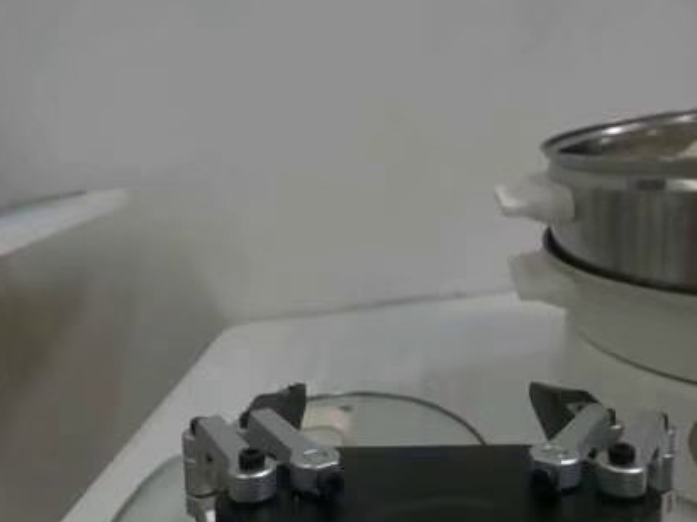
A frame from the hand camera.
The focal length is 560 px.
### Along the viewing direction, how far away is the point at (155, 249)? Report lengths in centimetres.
It's 78.0 centimetres away.

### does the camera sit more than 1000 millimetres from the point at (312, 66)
No.

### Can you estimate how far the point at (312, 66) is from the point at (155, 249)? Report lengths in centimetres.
The distance is about 32.7 centimetres.

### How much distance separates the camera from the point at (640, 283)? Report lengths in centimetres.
The point at (640, 283) sits about 30.3 centimetres away.

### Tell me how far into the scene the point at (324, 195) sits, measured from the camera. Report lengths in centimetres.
It's 72.7 centimetres away.

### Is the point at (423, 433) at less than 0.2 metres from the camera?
No.

